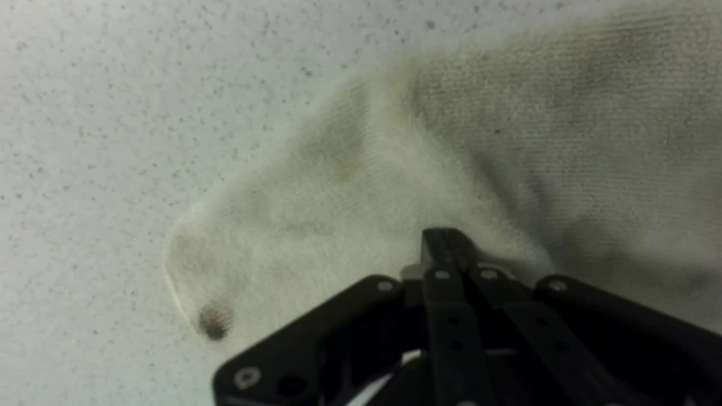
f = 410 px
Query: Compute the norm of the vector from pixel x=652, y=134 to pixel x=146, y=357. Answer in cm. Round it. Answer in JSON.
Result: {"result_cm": 26}
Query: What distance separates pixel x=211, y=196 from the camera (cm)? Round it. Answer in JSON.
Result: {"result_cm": 18}
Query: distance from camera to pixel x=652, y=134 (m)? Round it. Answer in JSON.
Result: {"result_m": 0.15}
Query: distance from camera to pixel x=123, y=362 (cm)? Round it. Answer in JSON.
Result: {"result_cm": 23}
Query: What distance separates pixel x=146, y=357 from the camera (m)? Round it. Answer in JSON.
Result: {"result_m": 0.23}
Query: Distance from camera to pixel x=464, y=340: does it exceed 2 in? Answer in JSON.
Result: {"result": true}
